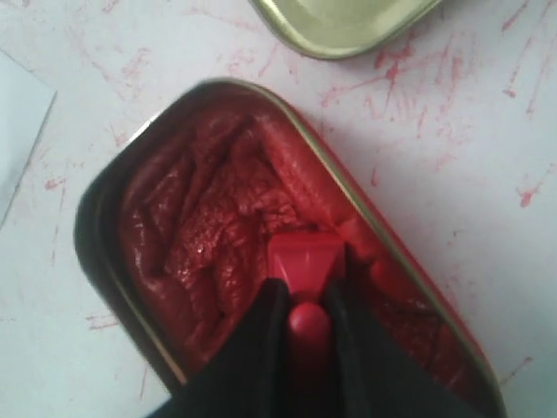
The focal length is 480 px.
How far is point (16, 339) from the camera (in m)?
0.187
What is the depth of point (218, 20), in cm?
15.7
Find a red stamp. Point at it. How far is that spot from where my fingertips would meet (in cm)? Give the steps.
Where the fingertips would meet: at (308, 344), depth ≈ 12.0 cm
Red stamp: at (305, 259), depth ≈ 11.0 cm
Ahead = object depth − fingertip depth = 11.0 − 12.0 = -1.0 cm
Right of the fingertips ≈ -0.1 cm
Down from the fingertips ≈ -2.2 cm
Straight-line distance = √(ahead² + right² + down²) = √((-1.0)² + (-0.1)² + (-2.2)²) = 2.4 cm
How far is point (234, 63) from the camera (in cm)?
15.7
